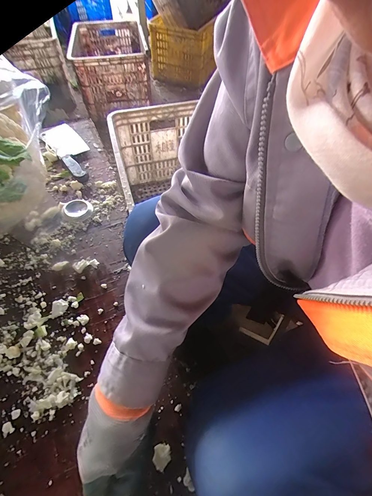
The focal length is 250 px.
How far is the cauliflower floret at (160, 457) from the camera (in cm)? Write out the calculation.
Endpoints: (164, 442), (160, 472)
True size ≈ 3.7 cm
Apparent size = √((164 - 160)² + (472 - 442)²) = 30 px
Depth = focal length × true size / apparent size = 250 × 3.7 / 30 = 30.8 cm
